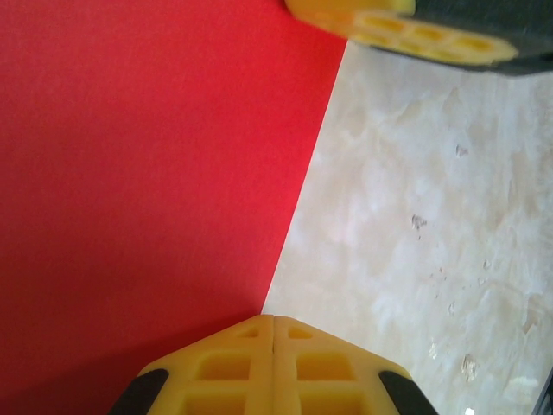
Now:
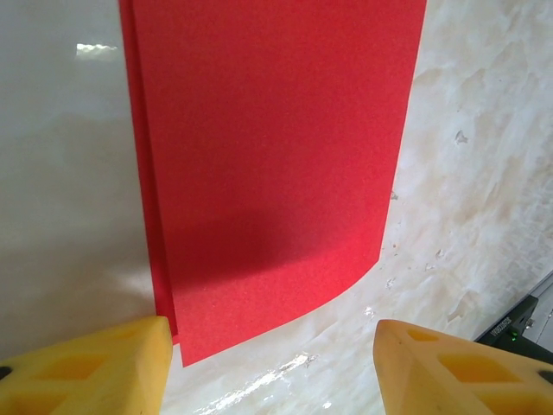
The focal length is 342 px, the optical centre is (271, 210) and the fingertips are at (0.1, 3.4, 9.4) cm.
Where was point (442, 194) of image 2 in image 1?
[466, 206]
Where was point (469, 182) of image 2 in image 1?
[485, 188]
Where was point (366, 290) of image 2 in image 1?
[431, 323]
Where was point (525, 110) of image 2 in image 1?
[507, 109]
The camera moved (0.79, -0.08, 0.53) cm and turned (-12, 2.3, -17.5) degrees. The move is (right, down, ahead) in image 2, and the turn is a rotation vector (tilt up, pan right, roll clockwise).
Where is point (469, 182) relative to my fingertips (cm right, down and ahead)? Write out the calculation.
Same point in image 1: (485, 188)
Lens distortion: small
With the camera's turn undone = (485, 188) rotated by (12, -2.3, 17.5) degrees = (477, 181)
Shift in x = 477 - 469 = 8 px, too small to triangulate
Depth by eye ~ 18.6 cm
Right of the camera = (x - centre x) * depth / focal length = (469 - 271) * 18.6 / 342 = 10.8 cm
Down from the camera = (y - centre y) * depth / focal length = (182 - 210) * 18.6 / 342 = -1.5 cm
Offset = (right, down, depth) - fingertips = (10.8, -1.5, 18.6) - (0.1, 3.4, 9.4) = (10.7, -4.9, 9.2) cm
If I closed now, would that point be between the fingertips? no
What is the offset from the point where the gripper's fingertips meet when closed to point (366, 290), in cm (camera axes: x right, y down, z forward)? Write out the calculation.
Same point in image 1: (431, 323)
Lens distortion: small
With the camera's turn undone = (431, 323) rotated by (12, -2.3, 17.5) degrees = (379, 285)
Shift in x = 379 - 366 = 13 px
Pixels from centre = 379 - 271 = 108 px
Depth = (focal length * move right - pixels from centre * move ahead) / shift = (342 * 0.79 - 108 * 0.53) / 13 = (270.18 - 57.24) / 13 = 212.94 / 13 = 16.4 cm
Right of the camera = (x - centre x) * depth / focal length = (366 - 271) * 16.4 / 342 = 4.6 cm
Down from the camera = (y - centre y) * depth / focal length = (290 - 210) * 16.4 / 342 = 3.8 cm
Offset = (right, down, depth) - fingertips = (4.6, 3.8, 16.4) - (0.1, 3.4, 9.4) = (4.5, 0.4, 7.0) cm
If I closed now, would that point be between the fingertips? no
